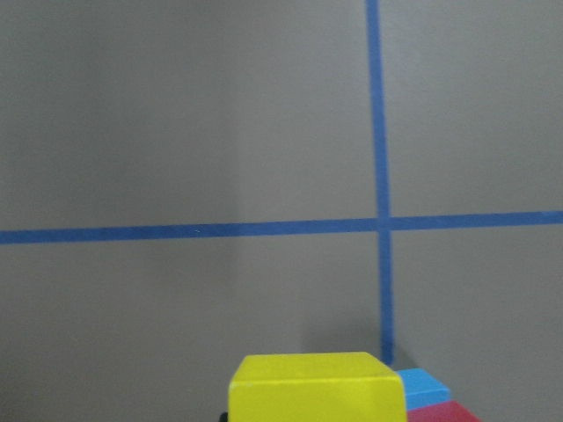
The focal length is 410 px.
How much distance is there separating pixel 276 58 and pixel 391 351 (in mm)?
234

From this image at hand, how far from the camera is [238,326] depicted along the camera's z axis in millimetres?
294

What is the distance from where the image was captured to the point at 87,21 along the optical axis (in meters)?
0.307

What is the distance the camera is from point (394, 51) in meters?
0.313

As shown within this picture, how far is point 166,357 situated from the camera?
29.0cm

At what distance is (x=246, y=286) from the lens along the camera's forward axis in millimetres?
296

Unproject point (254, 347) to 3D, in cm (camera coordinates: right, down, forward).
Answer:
(-1.9, 9.7, 29.3)

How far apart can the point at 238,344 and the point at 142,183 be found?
0.136 m

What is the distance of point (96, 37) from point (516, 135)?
328mm

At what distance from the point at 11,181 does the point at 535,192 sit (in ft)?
1.277

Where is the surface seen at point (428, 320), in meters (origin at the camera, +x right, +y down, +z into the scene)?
(0.108, 0.079, 0.299)

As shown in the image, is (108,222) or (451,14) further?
(451,14)

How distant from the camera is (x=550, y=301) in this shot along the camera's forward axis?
0.996 feet

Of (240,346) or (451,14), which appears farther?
(451,14)

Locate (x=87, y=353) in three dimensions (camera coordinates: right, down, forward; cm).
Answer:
(-13.7, 10.0, 28.8)

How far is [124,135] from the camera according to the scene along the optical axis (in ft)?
0.989

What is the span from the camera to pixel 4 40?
30.4 cm

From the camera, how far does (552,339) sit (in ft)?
0.989

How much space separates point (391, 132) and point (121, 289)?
0.230m

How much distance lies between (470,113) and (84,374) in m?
0.342
